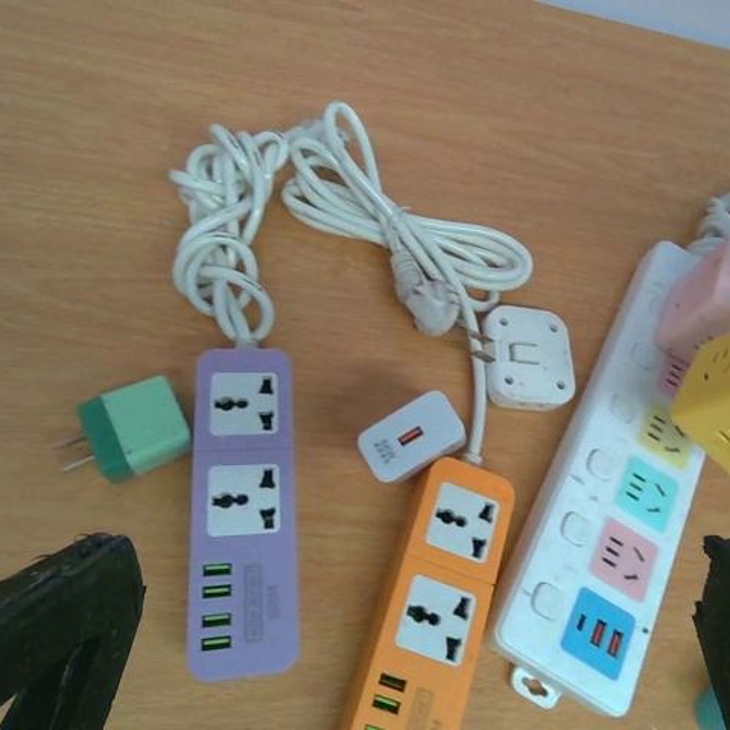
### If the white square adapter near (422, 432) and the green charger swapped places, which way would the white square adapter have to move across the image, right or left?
left

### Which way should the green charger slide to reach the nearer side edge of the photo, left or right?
left

